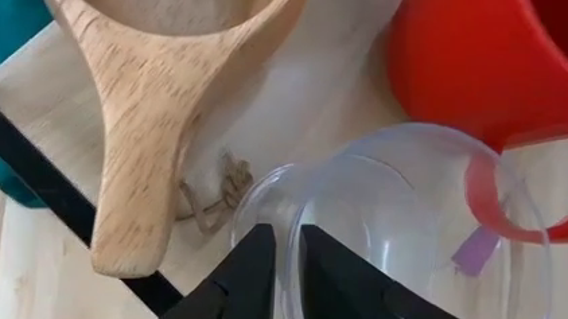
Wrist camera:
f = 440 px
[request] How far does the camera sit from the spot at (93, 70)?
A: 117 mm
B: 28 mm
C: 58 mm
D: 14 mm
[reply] A
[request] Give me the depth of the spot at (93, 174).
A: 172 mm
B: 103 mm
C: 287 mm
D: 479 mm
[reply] A
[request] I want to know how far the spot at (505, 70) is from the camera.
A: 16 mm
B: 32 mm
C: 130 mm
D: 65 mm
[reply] C
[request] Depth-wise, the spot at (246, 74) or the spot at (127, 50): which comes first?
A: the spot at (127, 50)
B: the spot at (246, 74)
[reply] A
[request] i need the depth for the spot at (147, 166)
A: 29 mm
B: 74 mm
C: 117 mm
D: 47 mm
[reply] C
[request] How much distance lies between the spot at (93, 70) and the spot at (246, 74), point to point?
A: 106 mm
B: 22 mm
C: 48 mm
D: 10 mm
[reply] C
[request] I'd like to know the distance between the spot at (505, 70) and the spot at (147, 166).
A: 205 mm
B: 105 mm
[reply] B
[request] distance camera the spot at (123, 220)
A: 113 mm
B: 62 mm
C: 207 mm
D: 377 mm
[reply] A
